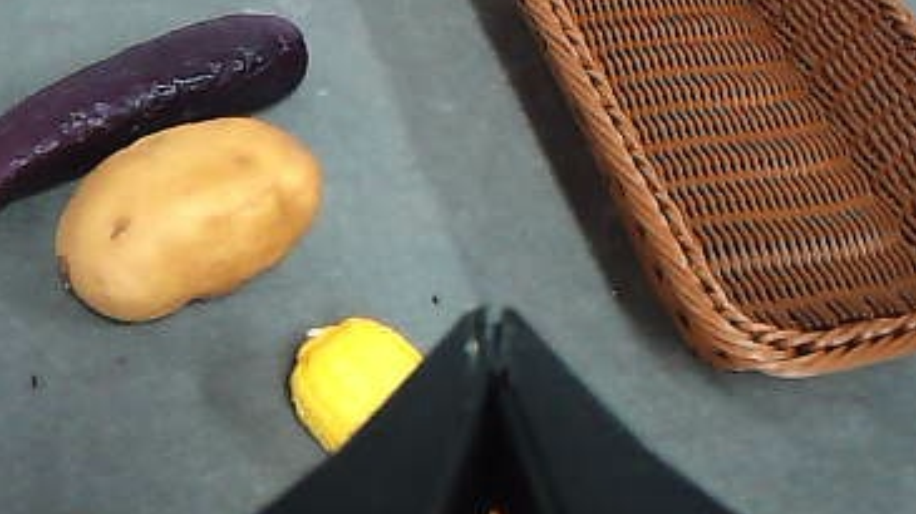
Operator: What's the move from fingertips to the yellow corn cob at [352, 364], per gripper axis?
[A] left: 45 mm, down: 135 mm, forward: 207 mm
[B] left: 45 mm, up: 135 mm, forward: 207 mm
[C] right: 45 mm, up: 135 mm, forward: 207 mm
[D] right: 45 mm, down: 135 mm, forward: 207 mm
Robot: A
Operator: Where's the wicker basket at [831, 209] relative to the claw, left or right?
[A] left
[B] right
Robot: B
Operator: What is the current distance between the fingertips and the purple eggplant at [234, 63]?
[A] 723 mm
[B] 345 mm
Robot: B
Operator: How far would my fingertips travel in a straight line to get to the potato at [197, 209]?
[A] 269 mm
[B] 71 mm
[C] 110 mm
[D] 172 mm
Robot: A
Operator: If we only count the gripper's forward direction, how far is the wicker basket at [831, 209] from the fingertips?
[A] 364 mm
[B] 207 mm
[C] 67 mm
[D] 118 mm
Robot: A
